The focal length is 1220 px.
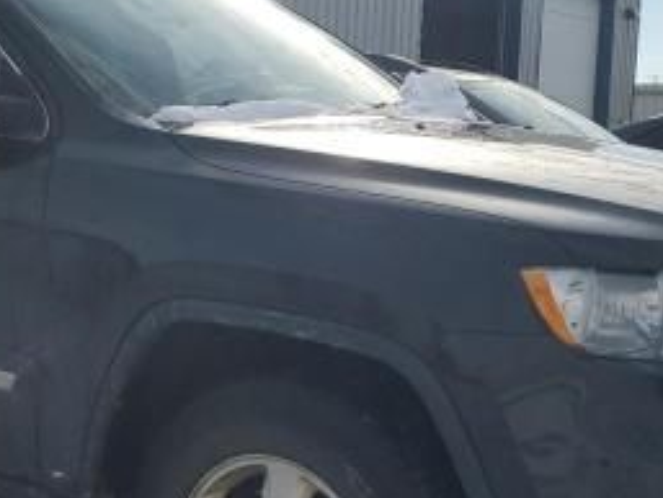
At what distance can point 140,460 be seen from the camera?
2718 millimetres

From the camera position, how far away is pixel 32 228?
2685mm

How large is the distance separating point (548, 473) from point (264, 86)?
4.91ft

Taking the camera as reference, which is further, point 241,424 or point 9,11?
point 9,11

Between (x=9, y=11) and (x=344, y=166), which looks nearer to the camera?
(x=344, y=166)

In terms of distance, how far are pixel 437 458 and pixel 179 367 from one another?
0.61 metres

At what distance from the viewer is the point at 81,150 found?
2.67 meters

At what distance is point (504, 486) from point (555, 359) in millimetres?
248

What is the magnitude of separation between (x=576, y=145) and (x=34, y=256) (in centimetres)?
135

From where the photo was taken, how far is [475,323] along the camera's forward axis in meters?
2.19

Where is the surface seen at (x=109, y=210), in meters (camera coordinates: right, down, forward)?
(-0.47, -0.08, 2.58)

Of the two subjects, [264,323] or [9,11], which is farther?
[9,11]

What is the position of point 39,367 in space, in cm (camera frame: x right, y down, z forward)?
(-65, 26, 267)

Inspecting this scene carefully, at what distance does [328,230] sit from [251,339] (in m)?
0.31

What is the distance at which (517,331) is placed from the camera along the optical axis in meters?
2.17

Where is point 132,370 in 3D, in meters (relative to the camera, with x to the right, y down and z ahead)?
(-0.42, 0.26, 2.54)

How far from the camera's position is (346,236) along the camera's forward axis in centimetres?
232

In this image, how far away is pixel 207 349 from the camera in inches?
101

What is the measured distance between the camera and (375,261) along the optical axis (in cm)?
228

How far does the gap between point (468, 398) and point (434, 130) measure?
97 centimetres

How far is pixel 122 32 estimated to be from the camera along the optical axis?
10.1 feet
